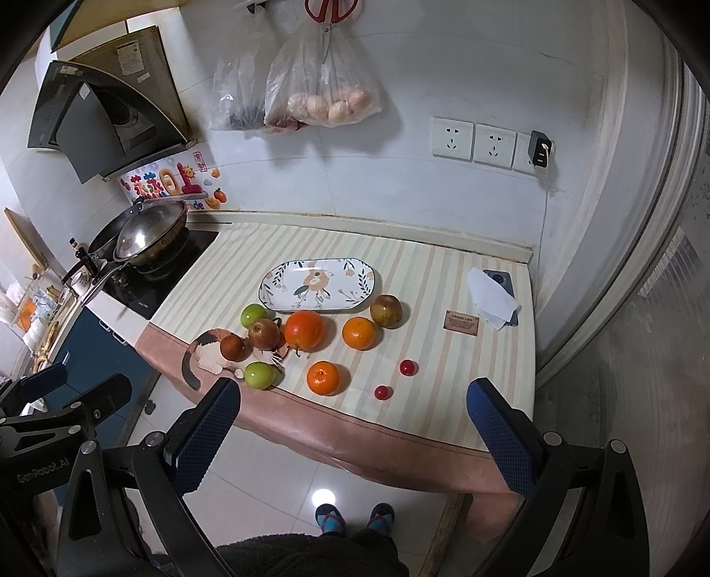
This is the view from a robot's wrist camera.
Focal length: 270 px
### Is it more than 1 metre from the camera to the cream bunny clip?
There isn't a cream bunny clip in this view.

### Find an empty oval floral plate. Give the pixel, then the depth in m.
(319, 285), 0.643 metres

